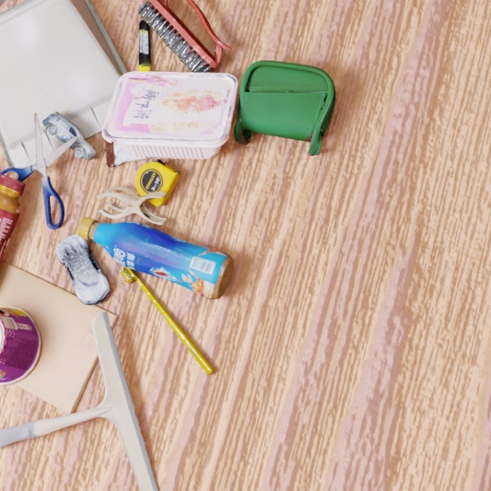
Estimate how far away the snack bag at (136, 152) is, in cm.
120.7
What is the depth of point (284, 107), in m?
1.115
